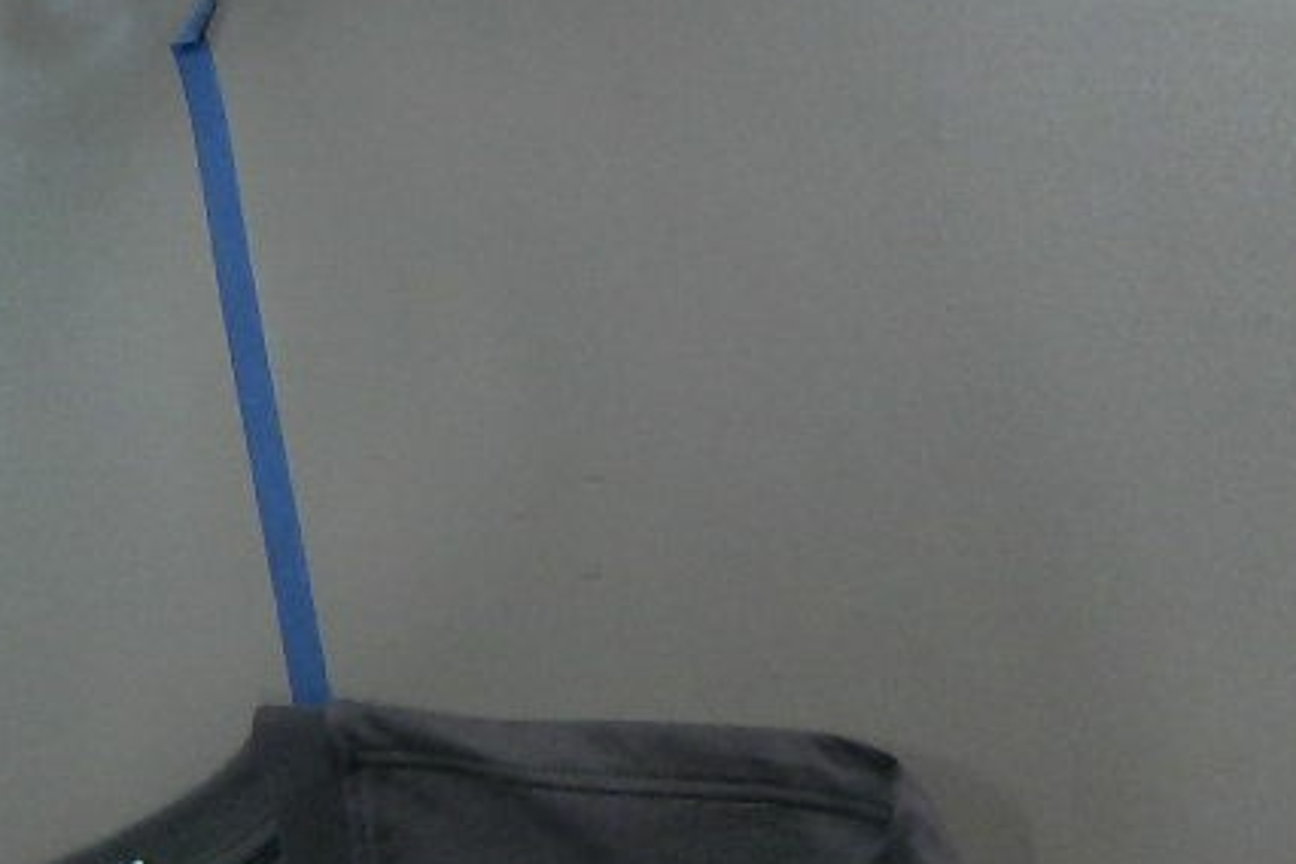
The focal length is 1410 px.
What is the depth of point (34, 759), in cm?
34.6
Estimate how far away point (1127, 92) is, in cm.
29.0
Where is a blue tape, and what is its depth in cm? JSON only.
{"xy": [193, 44], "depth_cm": 35.7}
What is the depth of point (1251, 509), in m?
0.274
